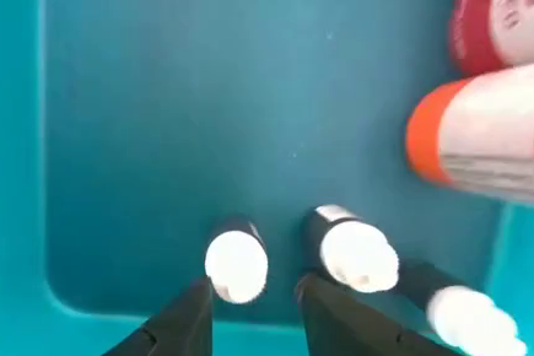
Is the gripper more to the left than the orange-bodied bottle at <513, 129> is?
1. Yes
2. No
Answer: 1
